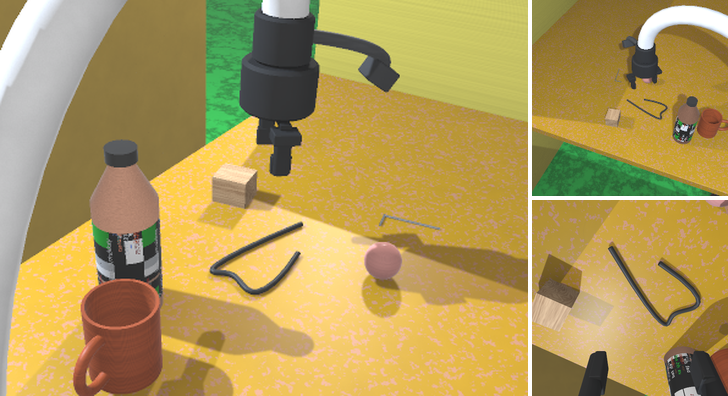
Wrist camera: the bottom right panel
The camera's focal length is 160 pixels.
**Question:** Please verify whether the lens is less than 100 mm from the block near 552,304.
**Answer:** no

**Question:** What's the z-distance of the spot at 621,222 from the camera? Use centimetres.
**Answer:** 18.1 cm

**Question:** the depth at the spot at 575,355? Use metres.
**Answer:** 0.306 m

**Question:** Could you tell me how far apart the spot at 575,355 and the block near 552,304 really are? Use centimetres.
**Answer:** 14.6 cm

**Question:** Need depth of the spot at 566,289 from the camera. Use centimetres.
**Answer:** 22.0 cm

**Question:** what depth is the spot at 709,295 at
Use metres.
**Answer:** 0.231 m

